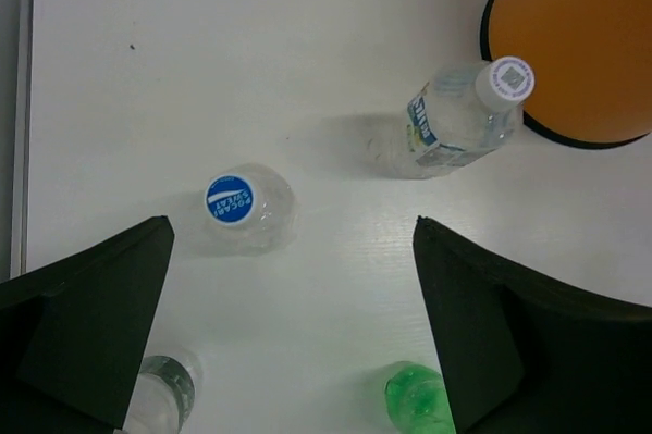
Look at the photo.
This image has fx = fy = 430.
**From the camera's view, if a tape measure were pulled out from the white plastic cap near (505, 83) to reach the gripper, which way would it extend, left or right?**
left

**Would a gripper starting at the left edge of the image have more or less risk of hitting the white plastic cap near (505, 83) than one at the right edge?**
less

